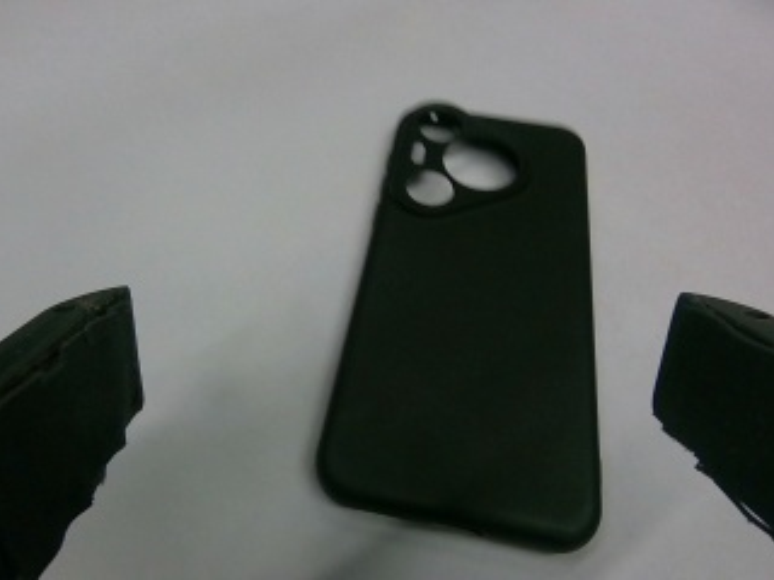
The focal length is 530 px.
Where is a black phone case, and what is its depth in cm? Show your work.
Pixel: (477, 337)
Edges: (357, 296), (593, 348)
Size in pixels = sqrt((593 - 357)^2 + (348 - 296)^2) = 242 px
Actual size: about 7.6 cm
Distance from the camera = focal length * actual size / size in pixels = 530 * 7.6 / 242 = 16.6 cm
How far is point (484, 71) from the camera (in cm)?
25.4
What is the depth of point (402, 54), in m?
0.262
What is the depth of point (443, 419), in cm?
14.9
